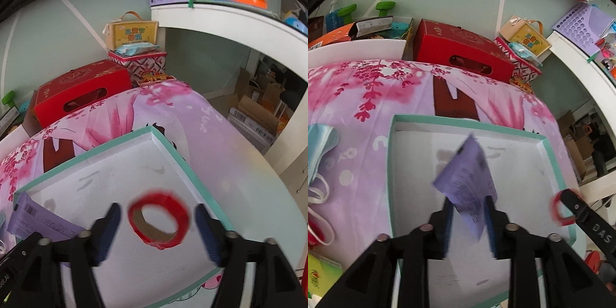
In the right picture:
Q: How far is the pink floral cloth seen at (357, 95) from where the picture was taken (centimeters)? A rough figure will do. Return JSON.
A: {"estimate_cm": 17}
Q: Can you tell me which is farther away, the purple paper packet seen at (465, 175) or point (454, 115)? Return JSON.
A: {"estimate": "point (454, 115)"}
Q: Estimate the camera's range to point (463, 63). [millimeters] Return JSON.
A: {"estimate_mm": 375}
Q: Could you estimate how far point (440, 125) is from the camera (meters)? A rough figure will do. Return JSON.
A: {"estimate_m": 0.19}
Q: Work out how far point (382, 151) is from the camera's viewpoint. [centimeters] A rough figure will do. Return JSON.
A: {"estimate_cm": 16}
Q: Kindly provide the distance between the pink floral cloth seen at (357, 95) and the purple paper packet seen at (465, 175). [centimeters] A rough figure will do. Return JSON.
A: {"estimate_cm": 21}
